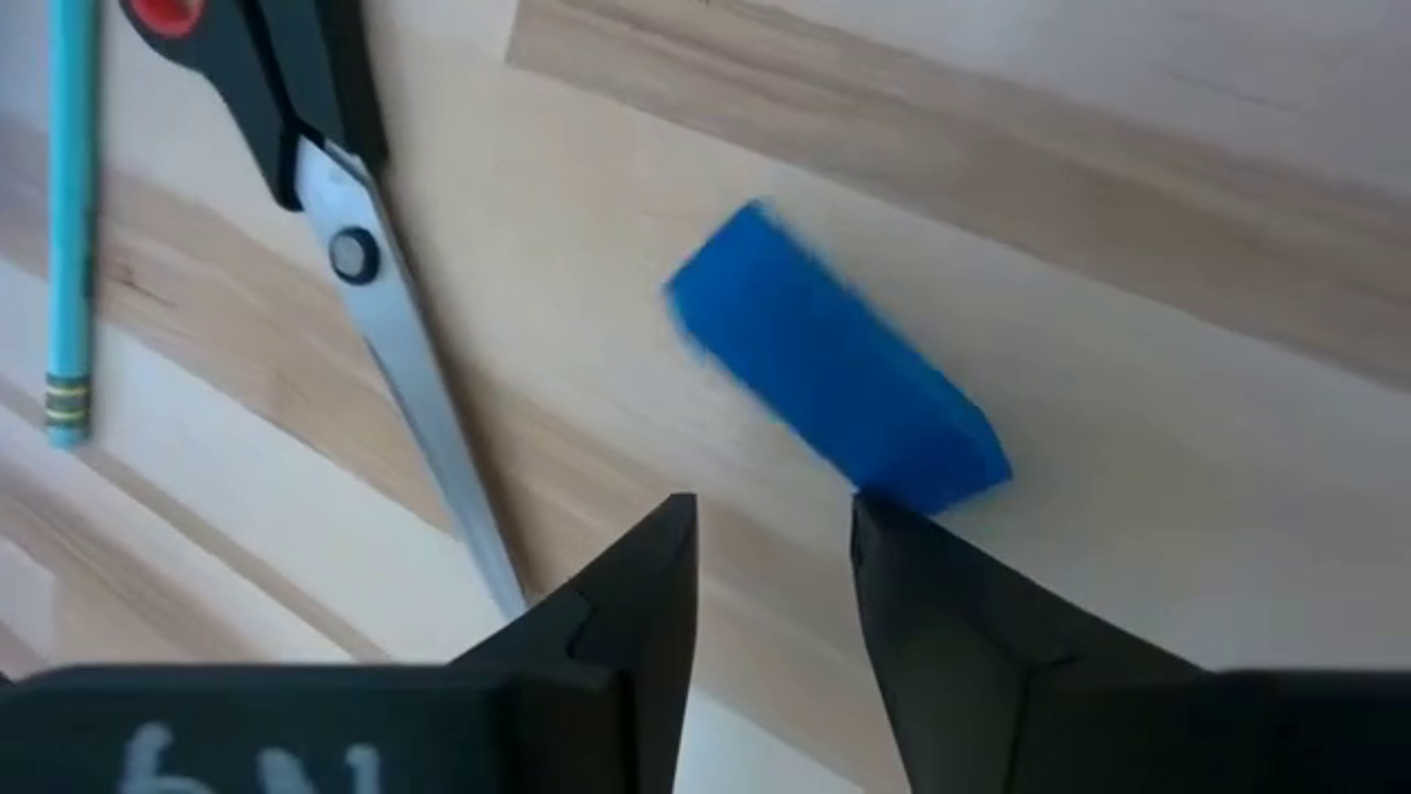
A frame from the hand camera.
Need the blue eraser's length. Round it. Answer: 5cm
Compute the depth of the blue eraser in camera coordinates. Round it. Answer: 11cm
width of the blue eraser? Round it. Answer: 2cm
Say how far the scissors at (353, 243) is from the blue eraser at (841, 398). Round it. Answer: 9cm
